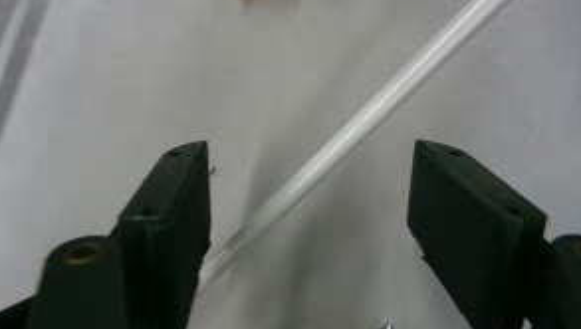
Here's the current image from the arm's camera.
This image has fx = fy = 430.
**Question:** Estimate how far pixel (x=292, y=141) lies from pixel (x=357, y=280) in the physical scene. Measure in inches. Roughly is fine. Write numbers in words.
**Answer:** Two inches

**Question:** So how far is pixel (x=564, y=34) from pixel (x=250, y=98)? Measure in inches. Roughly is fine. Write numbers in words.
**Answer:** Four inches

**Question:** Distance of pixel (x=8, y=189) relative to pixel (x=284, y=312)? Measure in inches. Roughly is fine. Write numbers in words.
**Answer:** Four inches

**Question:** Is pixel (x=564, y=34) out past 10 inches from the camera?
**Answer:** No

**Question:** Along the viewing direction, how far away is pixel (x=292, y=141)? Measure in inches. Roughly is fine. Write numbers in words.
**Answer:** Five inches

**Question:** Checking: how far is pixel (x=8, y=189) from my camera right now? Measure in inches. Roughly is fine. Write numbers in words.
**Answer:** Five inches

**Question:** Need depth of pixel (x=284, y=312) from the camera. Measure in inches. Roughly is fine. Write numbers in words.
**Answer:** Five inches

